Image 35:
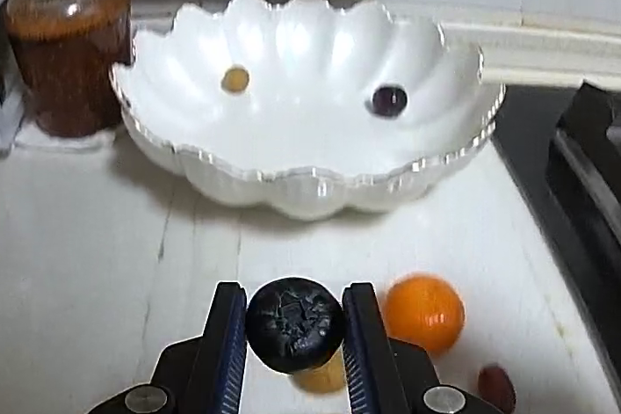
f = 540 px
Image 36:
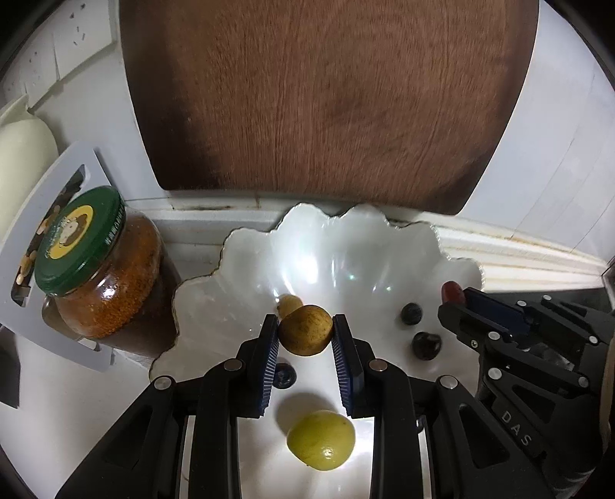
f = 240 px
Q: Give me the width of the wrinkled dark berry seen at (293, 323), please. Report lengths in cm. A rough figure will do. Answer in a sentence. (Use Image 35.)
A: It measures about 2 cm.
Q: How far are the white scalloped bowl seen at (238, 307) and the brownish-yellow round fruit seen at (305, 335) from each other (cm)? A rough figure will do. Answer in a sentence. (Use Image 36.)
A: I get 10 cm.
